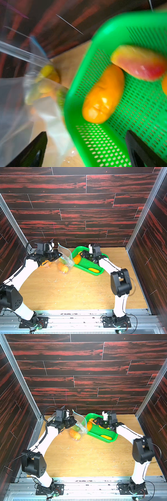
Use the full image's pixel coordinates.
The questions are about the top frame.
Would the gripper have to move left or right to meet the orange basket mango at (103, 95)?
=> Right
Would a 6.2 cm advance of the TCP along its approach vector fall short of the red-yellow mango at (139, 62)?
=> Yes
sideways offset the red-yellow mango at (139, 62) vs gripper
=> Right: 10.7 cm
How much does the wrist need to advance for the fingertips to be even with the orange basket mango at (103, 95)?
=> 11.7 cm
